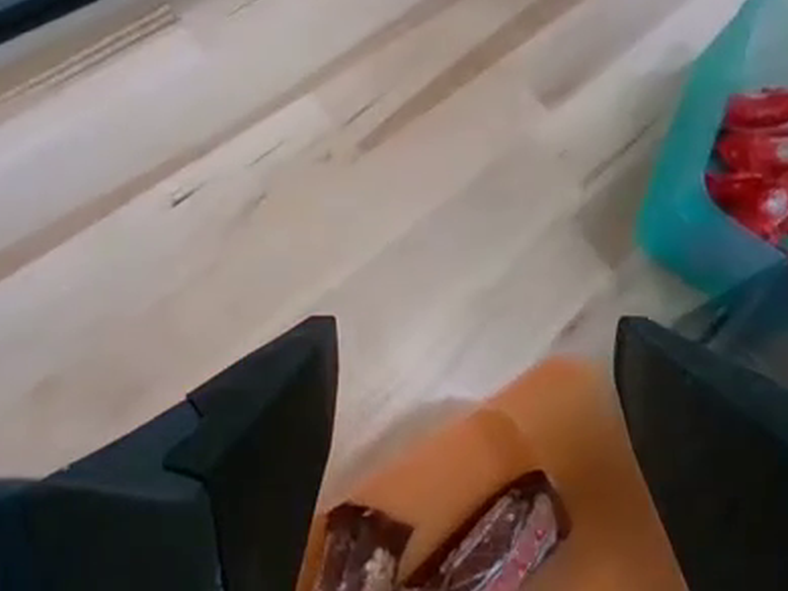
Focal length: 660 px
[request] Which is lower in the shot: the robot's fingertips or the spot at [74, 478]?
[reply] In the shot, the spot at [74, 478] appears lower than the robot's fingertips.
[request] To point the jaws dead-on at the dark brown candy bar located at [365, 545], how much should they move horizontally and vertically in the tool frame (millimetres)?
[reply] 33 mm left and 142 mm down, then it's aligned.
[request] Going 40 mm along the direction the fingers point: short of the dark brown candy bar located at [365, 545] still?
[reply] yes
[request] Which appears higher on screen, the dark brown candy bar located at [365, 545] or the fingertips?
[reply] The fingertips are higher in the photo.
